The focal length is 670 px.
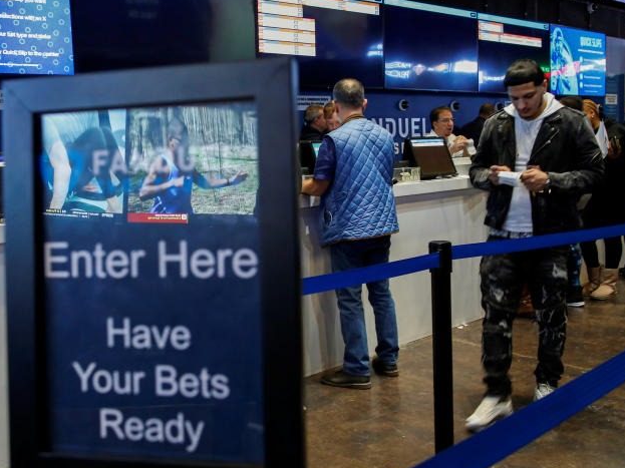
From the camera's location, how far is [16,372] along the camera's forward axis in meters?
0.74

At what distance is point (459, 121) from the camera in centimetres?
728

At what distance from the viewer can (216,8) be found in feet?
15.7

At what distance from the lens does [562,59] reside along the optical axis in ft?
27.2

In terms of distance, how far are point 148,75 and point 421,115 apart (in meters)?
6.35

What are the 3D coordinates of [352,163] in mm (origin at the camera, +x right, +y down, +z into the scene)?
(192, -342, 3274)

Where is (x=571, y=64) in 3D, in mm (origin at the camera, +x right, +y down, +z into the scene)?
(3154, -2081, 8457)

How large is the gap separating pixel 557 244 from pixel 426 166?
6.03 ft

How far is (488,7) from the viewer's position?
7279 millimetres

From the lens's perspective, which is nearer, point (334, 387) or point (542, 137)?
point (542, 137)

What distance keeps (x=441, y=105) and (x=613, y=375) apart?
5950 millimetres

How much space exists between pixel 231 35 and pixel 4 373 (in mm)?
3217

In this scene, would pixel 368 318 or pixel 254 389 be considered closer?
pixel 254 389

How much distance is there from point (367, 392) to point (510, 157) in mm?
1335

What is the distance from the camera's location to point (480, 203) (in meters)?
4.65

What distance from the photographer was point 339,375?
3.48m

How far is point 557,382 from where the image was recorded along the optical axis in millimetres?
3118

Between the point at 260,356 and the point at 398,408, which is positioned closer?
the point at 260,356

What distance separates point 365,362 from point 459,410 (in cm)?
53

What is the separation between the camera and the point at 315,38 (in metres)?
5.47

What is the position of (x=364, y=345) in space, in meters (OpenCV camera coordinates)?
(0.26, 0.56, 3.41)

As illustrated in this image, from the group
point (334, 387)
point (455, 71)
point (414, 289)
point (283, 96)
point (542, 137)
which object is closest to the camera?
point (283, 96)

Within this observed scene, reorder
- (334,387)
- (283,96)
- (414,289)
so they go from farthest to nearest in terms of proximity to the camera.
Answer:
(414,289)
(334,387)
(283,96)
